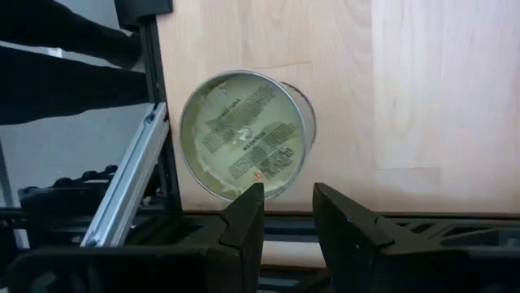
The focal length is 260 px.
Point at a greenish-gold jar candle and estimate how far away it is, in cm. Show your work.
Pixel: (243, 146)
Endpoints: (184, 107), (300, 165)
Size in pixels = √((300 − 184)² + (165 − 107)²) = 130 px
True size ≈ 7.8 cm
Distance from the camera = focal length × true size / size in pixels = 260 × 7.8 / 130 = 15.6 cm
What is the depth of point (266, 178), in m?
0.159
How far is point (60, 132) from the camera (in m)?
1.147
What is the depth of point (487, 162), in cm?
19.6
